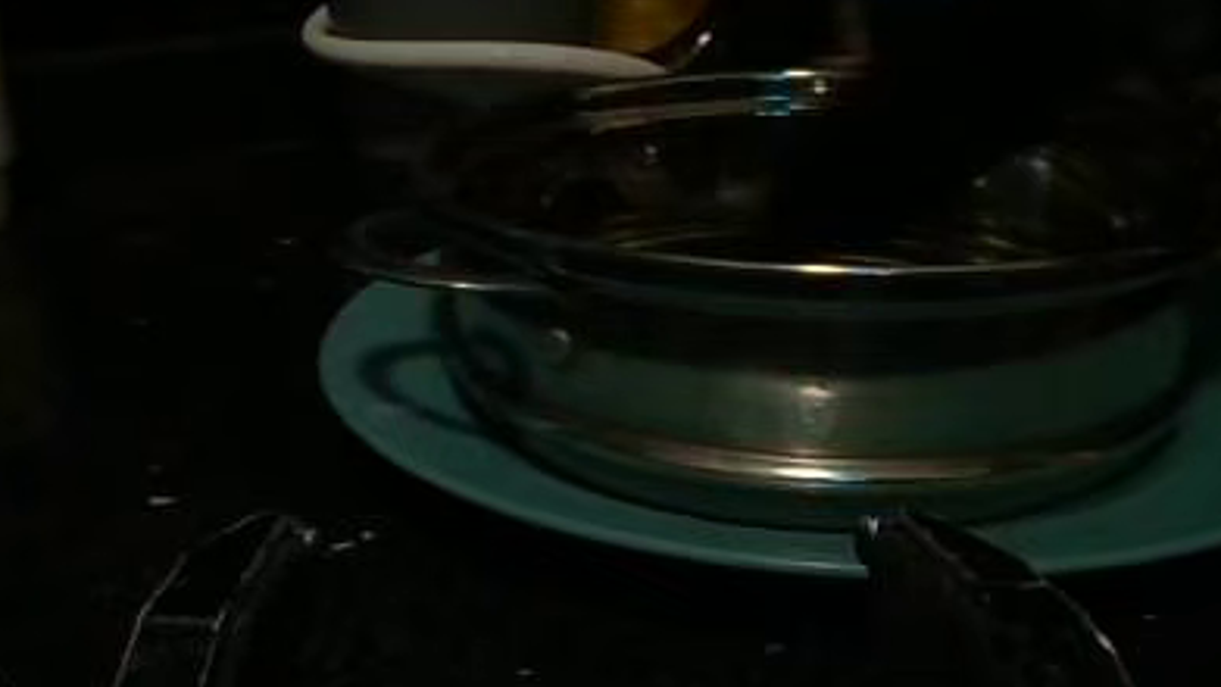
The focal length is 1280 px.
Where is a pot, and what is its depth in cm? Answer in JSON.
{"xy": [716, 320], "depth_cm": 21.3}
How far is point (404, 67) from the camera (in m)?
0.493
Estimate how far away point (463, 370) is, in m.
0.266
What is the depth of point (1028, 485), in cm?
21.7
